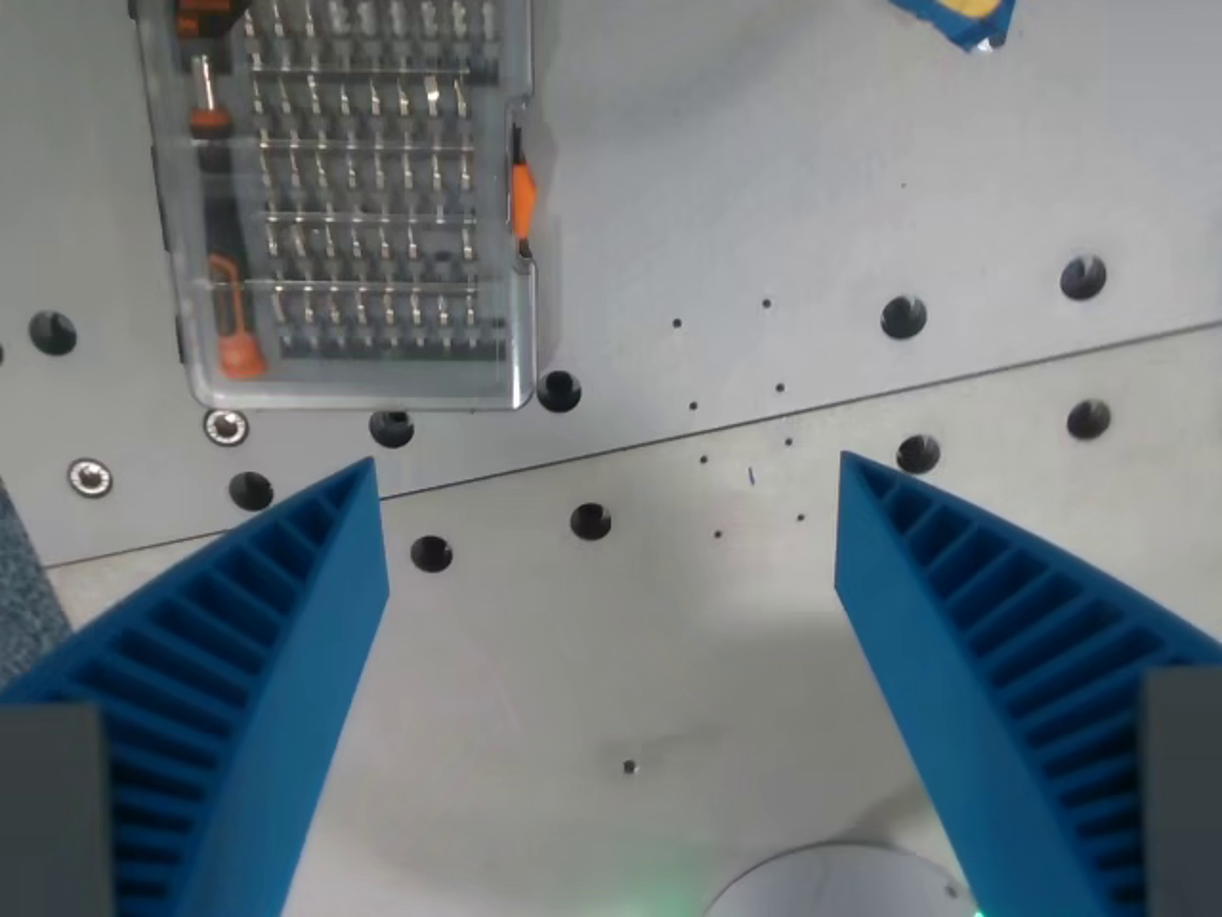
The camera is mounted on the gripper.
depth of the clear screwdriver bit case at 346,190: 41.6 cm
